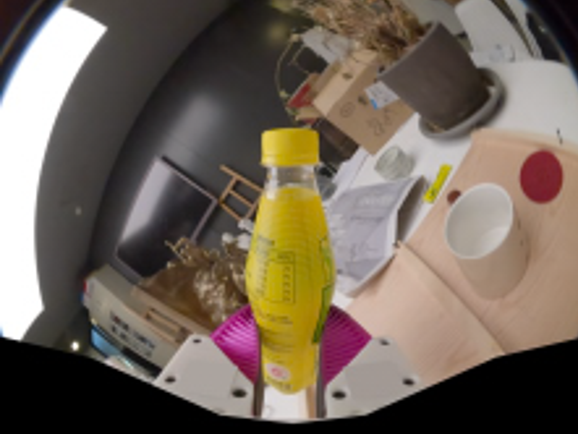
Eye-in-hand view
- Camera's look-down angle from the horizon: 12 degrees
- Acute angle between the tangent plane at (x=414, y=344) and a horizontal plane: 0 degrees
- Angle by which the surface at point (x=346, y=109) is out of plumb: 0 degrees
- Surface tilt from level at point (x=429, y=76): 85 degrees
